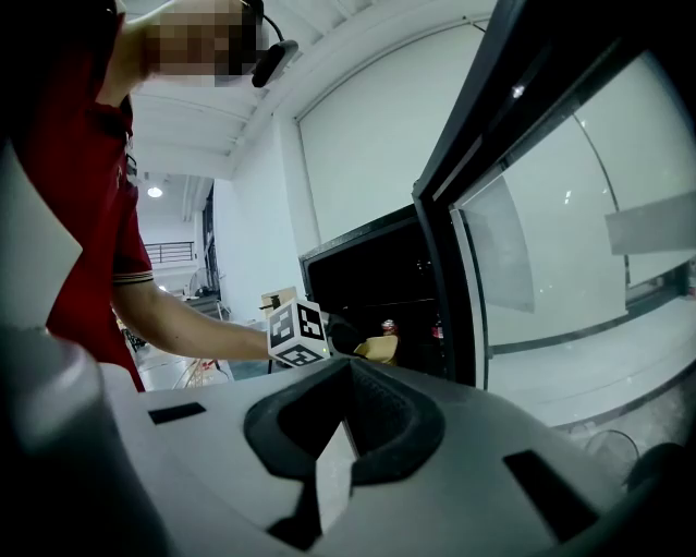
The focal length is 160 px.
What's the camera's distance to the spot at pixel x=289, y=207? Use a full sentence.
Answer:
Relative to the camera, the spot at pixel x=289, y=207 sits at a depth of 1.094 meters.
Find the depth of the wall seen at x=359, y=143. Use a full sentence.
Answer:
Looking through the camera, the wall seen at x=359, y=143 is about 0.925 meters away.
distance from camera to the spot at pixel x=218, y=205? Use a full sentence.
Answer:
As far as I can tell, the spot at pixel x=218, y=205 is 2.252 meters from the camera.
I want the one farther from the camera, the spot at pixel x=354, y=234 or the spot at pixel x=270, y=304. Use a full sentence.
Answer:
Looking at the spot at pixel x=354, y=234 and the spot at pixel x=270, y=304, the one further back is the spot at pixel x=270, y=304.
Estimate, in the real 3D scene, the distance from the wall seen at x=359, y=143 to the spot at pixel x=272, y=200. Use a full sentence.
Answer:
The spot at pixel x=272, y=200 lies at a distance from the wall seen at x=359, y=143 of about 0.805 meters.
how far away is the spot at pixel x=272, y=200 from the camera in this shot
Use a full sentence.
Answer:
As far as I can tell, the spot at pixel x=272, y=200 is 1.215 meters from the camera.
